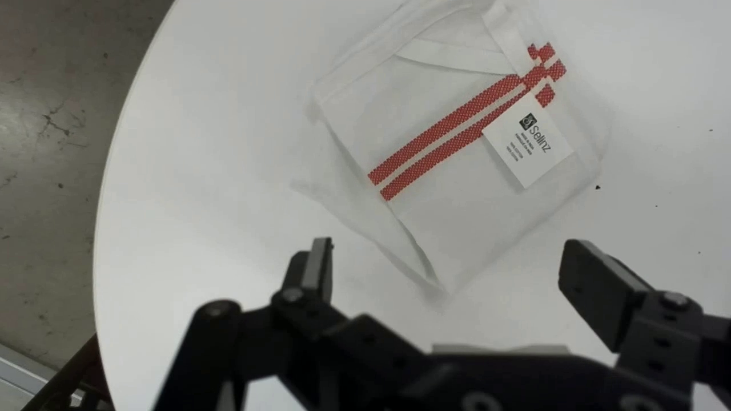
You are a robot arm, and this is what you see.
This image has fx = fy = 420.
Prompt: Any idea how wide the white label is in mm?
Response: 43

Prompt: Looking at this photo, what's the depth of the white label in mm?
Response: 299

